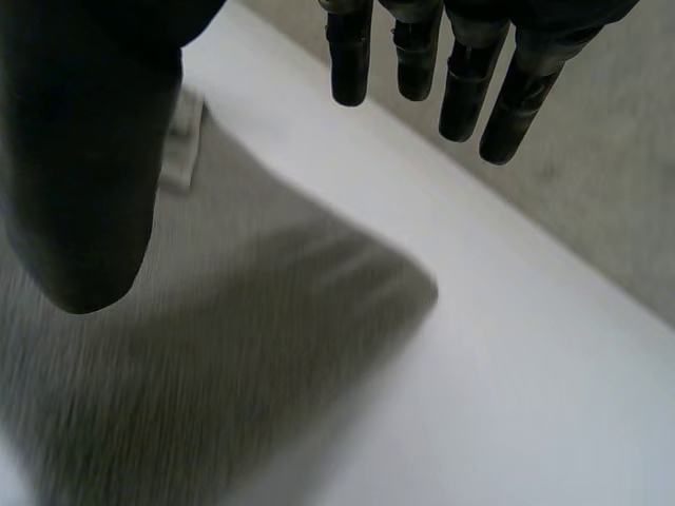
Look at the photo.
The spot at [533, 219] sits 0.65 metres from the camera.
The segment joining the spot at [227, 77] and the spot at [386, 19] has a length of 0.37 metres.
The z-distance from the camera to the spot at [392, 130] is 0.66 metres.
